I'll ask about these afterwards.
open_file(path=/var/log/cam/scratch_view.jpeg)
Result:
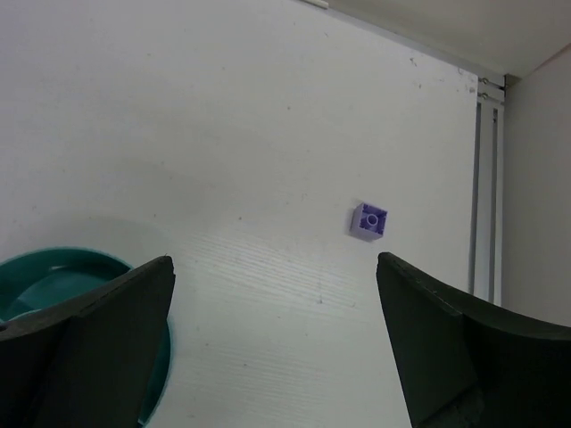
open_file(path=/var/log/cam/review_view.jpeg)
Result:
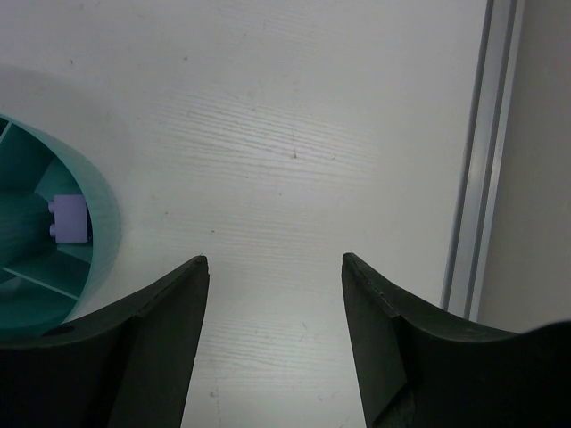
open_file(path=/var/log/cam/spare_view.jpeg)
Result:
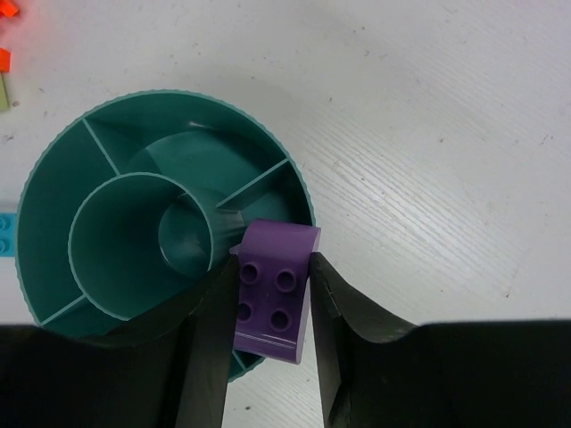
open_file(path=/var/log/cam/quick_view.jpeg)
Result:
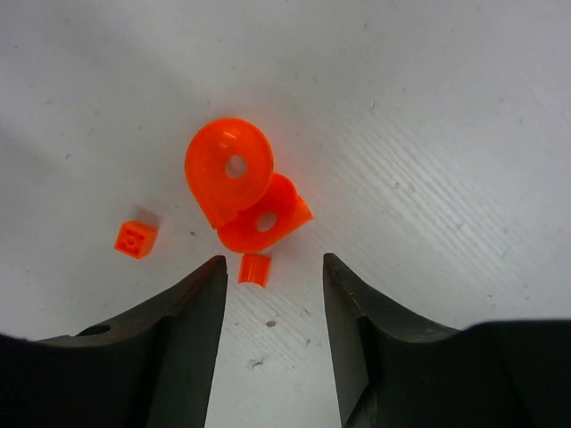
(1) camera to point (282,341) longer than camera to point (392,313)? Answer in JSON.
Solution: {"estimate": true}
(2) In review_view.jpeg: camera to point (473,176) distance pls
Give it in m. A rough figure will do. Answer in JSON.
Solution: {"estimate_m": 0.37}
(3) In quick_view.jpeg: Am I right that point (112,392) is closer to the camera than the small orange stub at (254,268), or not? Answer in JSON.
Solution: {"estimate": true}
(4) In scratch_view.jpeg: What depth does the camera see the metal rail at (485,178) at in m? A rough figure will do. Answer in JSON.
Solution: {"estimate_m": 0.48}
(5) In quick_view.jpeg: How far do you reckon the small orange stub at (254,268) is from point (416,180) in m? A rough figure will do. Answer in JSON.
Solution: {"estimate_m": 0.10}
